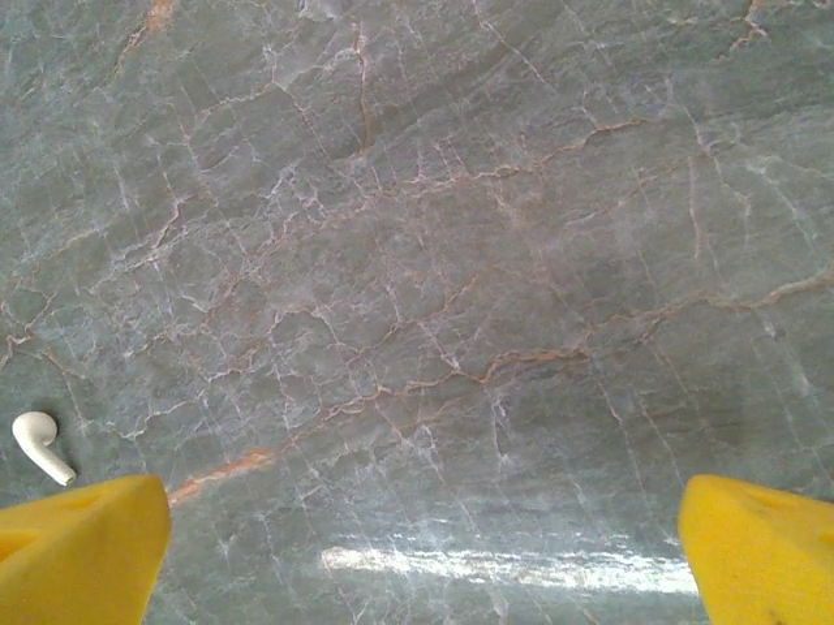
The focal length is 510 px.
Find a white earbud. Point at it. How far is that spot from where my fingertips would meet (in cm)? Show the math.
Where the fingertips would meet: pixel (424, 499), depth ≈ 9.3 cm
White earbud: pixel (33, 429), depth ≈ 20.2 cm
Forward = object depth - fingertip depth = 20.2 - 9.3 = 10.9 cm
Right of the fingertips ≈ -15.6 cm
Down from the fingertips ≈ 1.3 cm
Distance = √(forward² + right² + down²) = √(10.9² + (-15.6)² + 1.3²) = 19.1 cm
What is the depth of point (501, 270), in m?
0.15
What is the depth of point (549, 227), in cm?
14.4
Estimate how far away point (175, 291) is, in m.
0.19
